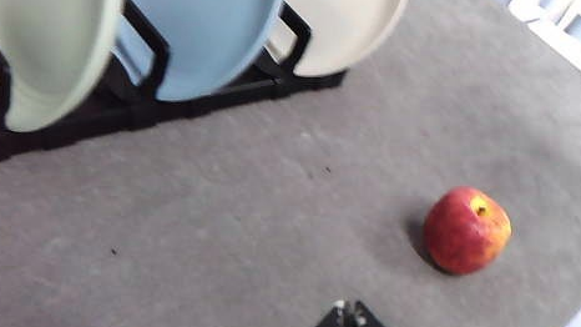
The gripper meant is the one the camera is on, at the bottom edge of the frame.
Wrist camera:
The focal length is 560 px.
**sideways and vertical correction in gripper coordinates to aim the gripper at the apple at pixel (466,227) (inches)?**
right 3.8 inches, down 4.3 inches

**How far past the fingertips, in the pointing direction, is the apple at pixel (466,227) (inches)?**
12.6 inches

